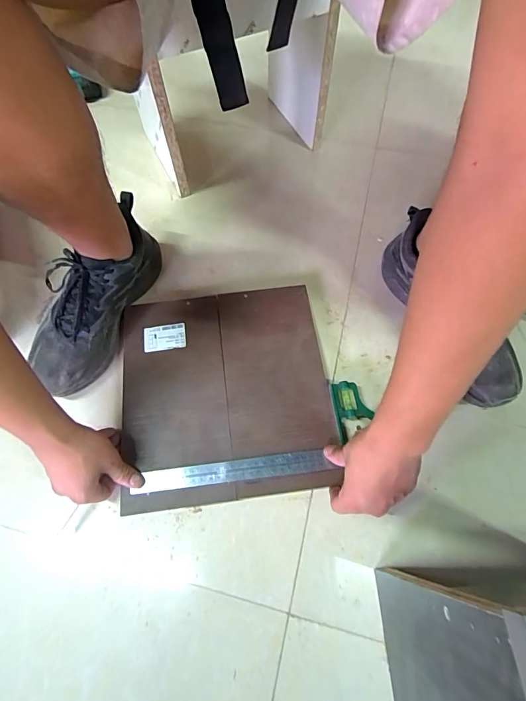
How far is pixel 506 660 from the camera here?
19.9 centimetres

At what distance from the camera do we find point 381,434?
0.35 m

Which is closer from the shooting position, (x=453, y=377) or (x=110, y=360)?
(x=453, y=377)

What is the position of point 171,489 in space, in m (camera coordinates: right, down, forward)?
(-0.113, 0.172, 0.470)

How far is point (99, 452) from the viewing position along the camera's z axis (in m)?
0.42

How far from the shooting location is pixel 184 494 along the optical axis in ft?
1.54

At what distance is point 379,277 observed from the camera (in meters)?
0.63

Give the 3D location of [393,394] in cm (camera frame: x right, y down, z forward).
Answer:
(11.4, 3.9, 33.5)

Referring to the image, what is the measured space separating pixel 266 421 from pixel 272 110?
2.335 ft

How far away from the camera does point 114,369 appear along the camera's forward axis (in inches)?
22.02

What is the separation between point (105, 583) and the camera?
17.88 inches

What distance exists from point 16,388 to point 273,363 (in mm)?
311

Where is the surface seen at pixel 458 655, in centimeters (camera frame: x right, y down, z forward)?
(12.8, 20.1, 25.1)

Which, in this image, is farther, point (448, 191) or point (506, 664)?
point (448, 191)

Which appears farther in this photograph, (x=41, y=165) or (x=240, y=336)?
(x=240, y=336)

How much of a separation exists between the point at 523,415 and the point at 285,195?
52.3 cm

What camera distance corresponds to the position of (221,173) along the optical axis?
74.8 cm

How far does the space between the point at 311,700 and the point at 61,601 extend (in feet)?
0.98

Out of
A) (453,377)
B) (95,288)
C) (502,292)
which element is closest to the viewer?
(502,292)

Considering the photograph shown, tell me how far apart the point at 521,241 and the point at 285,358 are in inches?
13.89

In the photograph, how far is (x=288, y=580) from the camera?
0.45m

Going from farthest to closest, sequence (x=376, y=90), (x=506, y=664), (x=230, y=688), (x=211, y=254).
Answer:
(x=376, y=90) → (x=211, y=254) → (x=230, y=688) → (x=506, y=664)

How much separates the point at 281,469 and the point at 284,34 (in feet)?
1.64
